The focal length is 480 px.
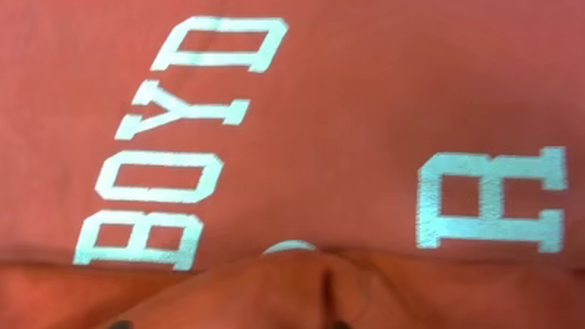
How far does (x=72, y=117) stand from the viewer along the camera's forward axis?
162 millimetres

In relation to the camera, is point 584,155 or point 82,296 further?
point 584,155

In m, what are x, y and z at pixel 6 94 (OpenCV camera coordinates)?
(-0.102, -0.025, 0.159)

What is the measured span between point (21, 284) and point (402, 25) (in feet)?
0.540

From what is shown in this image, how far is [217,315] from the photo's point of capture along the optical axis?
0.524 feet

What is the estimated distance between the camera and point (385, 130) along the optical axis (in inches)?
6.87

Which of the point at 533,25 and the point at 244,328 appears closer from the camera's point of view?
the point at 244,328

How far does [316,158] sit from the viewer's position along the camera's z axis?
0.171 meters

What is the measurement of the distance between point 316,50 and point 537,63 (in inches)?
3.12

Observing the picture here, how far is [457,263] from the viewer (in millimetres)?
175

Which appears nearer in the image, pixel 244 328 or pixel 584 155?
pixel 244 328

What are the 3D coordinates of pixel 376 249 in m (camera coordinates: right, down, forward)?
(0.029, 0.030, 0.173)

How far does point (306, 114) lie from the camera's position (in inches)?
6.75

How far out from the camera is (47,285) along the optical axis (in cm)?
15.8

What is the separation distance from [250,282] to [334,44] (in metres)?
0.089

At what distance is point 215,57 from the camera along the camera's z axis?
168 millimetres

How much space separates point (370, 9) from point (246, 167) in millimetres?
72

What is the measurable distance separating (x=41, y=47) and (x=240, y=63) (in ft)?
0.235

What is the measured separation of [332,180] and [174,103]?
0.205ft

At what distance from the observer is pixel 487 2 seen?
7.06 inches

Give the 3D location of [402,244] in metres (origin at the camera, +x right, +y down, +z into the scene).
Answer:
(0.039, 0.029, 0.174)
